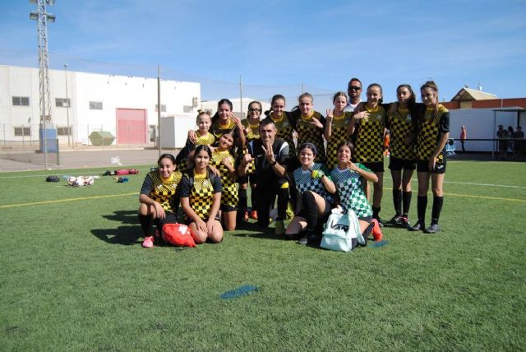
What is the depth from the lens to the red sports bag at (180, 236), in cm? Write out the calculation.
Edges: (161, 236), (193, 238)
Real size parallel to the image plane ≈ 34.8 cm
Apparent size = √((193 - 161)² + (238 - 236)²) = 32 px
Focal length ≈ 430 px
Depth = focal length · real size / apparent size = 430 · 34.8 / 32 = 467.6 cm
